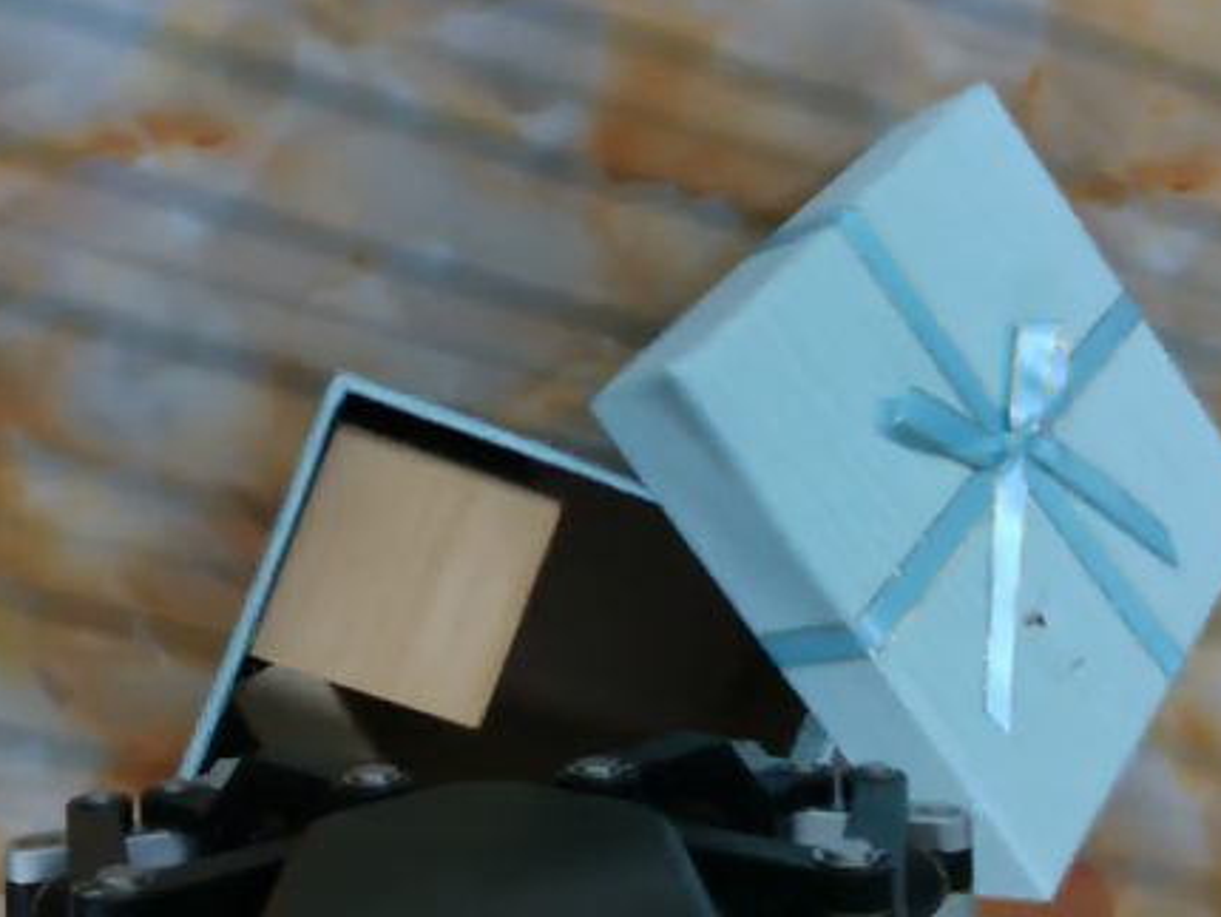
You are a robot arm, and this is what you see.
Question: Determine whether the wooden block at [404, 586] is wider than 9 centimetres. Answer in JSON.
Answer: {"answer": false}

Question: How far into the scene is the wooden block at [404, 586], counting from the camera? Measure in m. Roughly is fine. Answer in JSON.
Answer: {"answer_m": 0.31}

